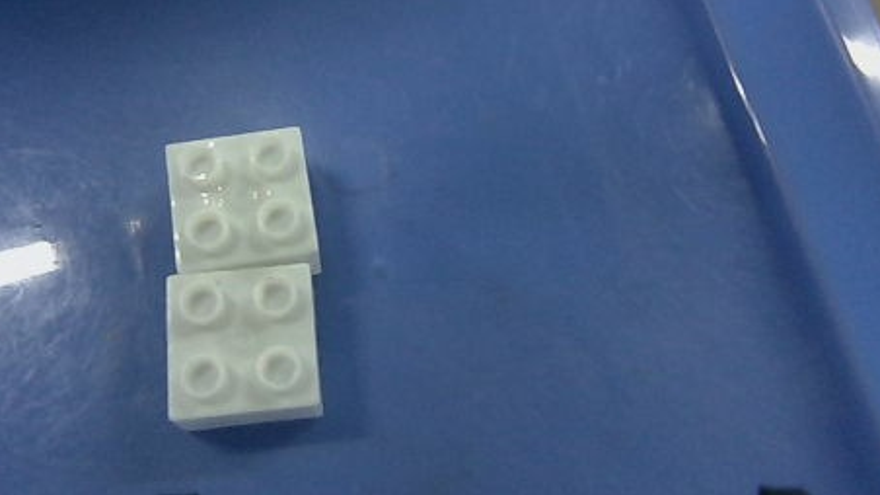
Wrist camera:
**Question:** Farther one, the blue tray or the block seen at column 244, row 365? Tell me briefly.
**Answer:** I'd go with the blue tray.

**Question:** Check whether the width of the block seen at column 244, row 365 is under 50 millimetres. Answer yes or no.
**Answer:** Yes

